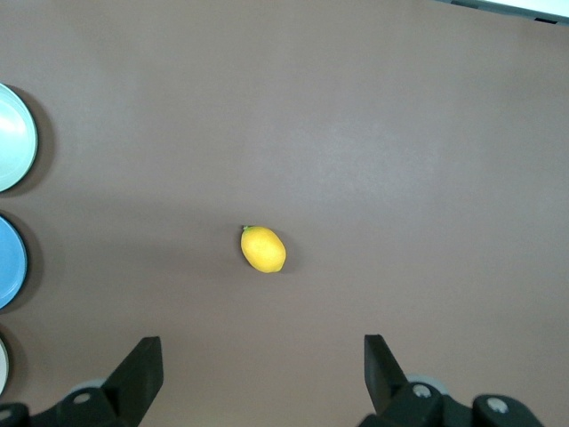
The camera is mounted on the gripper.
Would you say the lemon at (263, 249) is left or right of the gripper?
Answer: Left, I think.
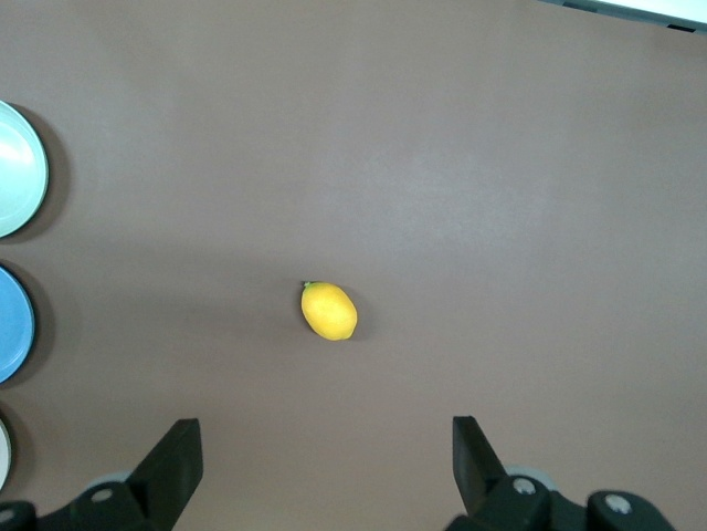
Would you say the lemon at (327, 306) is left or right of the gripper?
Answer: Left, I think.
